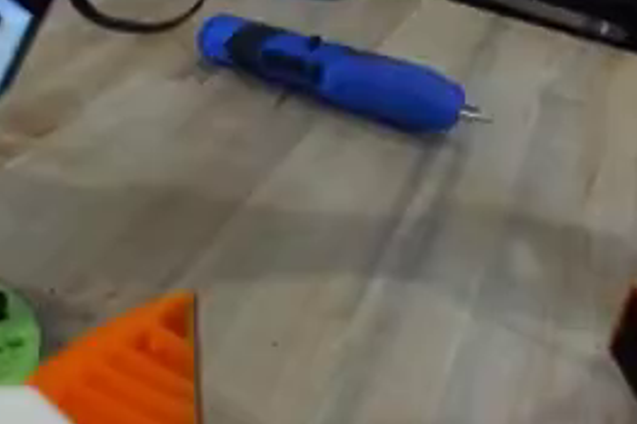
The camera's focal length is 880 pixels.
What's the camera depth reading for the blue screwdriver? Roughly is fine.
65 centimeters or so.
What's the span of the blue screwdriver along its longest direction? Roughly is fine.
Maybe 24 centimeters.
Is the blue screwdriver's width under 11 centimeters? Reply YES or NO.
YES
